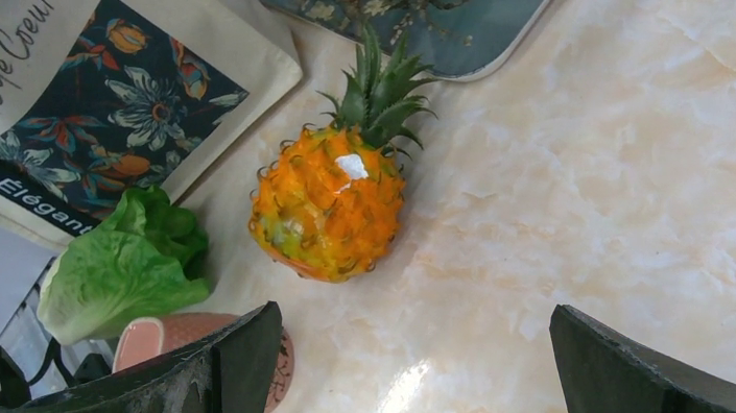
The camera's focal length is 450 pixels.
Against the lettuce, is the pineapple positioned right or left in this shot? Right.
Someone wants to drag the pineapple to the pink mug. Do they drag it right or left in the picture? Left.
